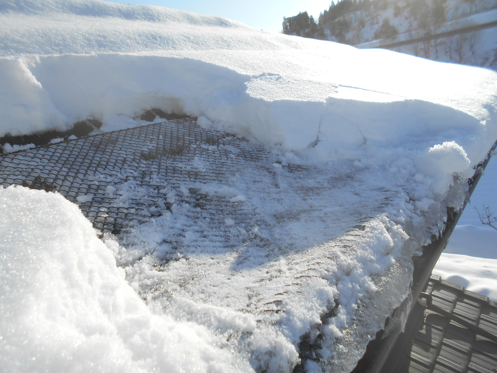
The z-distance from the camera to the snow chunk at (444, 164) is 196 cm.
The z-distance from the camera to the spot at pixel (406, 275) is 148 cm.
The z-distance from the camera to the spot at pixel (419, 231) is 168 cm.
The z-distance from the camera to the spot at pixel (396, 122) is 240 cm.
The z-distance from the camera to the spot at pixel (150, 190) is 190 cm.
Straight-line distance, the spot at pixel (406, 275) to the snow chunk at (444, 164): 90 cm.
